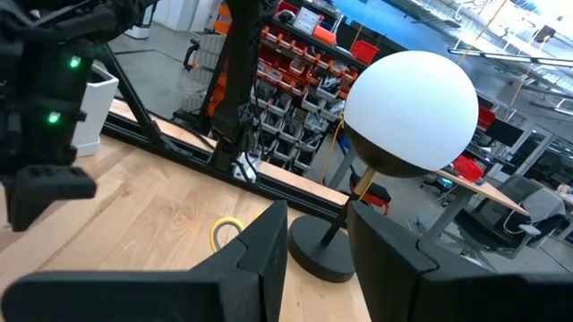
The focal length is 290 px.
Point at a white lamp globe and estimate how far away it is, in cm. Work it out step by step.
Location: (410, 110)
Edges: (345, 114), (477, 114)
Size in pixels = 477 - 345 = 132 px
Physical size ≈ 18.4 cm
Depth = focal length × physical size / size in pixels = 290 × 18.4 / 132 = 40.4 cm
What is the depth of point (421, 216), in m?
3.42
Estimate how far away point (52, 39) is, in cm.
24.4
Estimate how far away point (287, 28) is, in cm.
200.3
